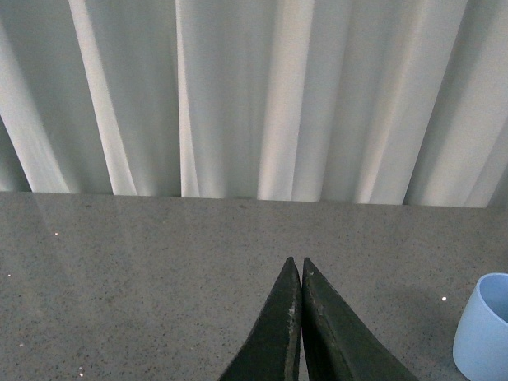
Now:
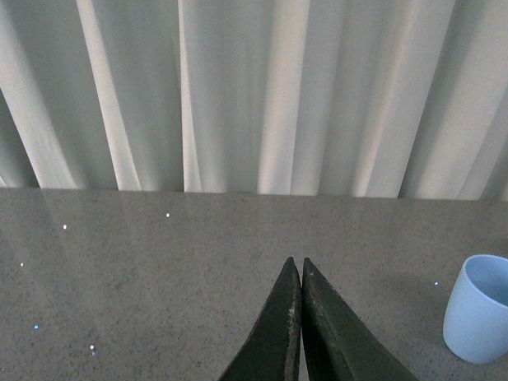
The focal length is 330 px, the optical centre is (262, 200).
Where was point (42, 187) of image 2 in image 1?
[34, 191]
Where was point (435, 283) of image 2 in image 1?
[443, 298]
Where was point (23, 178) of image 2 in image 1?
[14, 181]
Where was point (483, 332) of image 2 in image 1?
[499, 358]
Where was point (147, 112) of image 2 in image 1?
[143, 114]
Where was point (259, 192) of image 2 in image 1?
[259, 198]
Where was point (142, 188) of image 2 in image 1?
[137, 192]
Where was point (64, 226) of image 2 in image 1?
[56, 234]
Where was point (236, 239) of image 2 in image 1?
[235, 249]
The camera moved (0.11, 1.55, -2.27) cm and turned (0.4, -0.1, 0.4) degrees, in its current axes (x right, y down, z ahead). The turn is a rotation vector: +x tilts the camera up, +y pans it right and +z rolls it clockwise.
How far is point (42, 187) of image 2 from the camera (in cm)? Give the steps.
Match in image 1: (34, 191)
Lens distortion: small
Without the rotation = (34, 191) rotated by (-0.4, 0.1, -0.4) degrees = (35, 195)
Disparity in y = 195 - 187 = 8 px, too small to triangulate
Estimated depth ≈ 65.4 cm
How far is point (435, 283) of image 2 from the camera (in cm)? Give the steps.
Match in image 1: (443, 298)
Lens distortion: small
Without the rotation = (443, 298) rotated by (-0.4, 0.1, -0.4) degrees = (445, 299)
Disparity in y = 299 - 283 = 16 px
Pixels from centre = 299 - 200 = 99 px
Depth = (focal length * move down - pixels from centre * move ahead) / disparity = (330 * 1.55 - 99 * (-2.27)) / 16 = (511.5 - (-224.73)) / 16 = 736.23 / 16 = 46.0 cm
